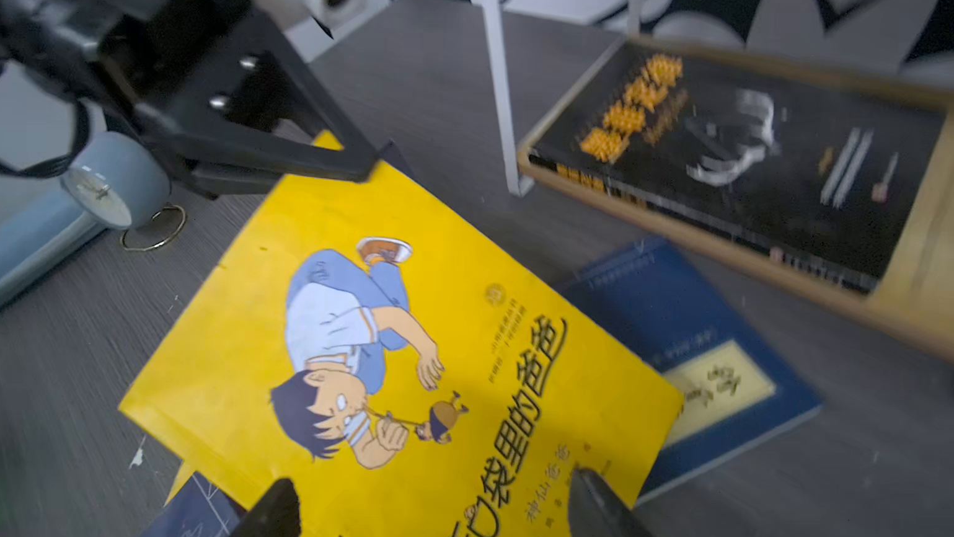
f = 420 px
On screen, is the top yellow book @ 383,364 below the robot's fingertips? no
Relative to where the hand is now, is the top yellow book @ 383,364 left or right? left
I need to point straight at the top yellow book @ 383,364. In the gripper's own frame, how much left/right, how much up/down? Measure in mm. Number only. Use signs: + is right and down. -25, 28
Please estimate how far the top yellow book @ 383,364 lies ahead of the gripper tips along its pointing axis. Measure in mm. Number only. 71
